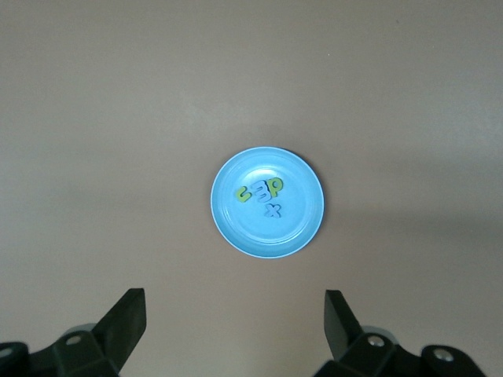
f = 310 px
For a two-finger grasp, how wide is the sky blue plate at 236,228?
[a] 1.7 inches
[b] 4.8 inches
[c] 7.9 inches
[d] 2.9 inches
[c]

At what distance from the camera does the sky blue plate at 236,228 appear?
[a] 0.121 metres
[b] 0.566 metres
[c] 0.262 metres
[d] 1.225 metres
[b]

